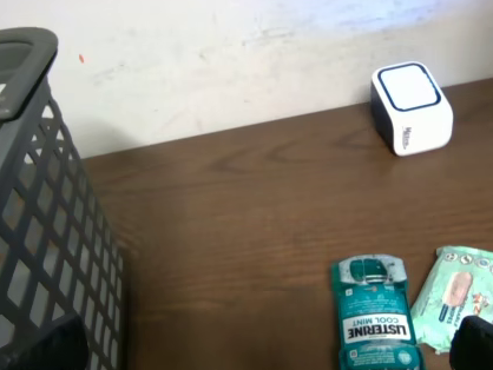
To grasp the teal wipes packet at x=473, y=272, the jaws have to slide right.
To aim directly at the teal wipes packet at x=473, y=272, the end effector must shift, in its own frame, down.
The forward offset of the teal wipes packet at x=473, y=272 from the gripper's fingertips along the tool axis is 234 mm.
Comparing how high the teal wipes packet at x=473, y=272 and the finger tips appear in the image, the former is higher.
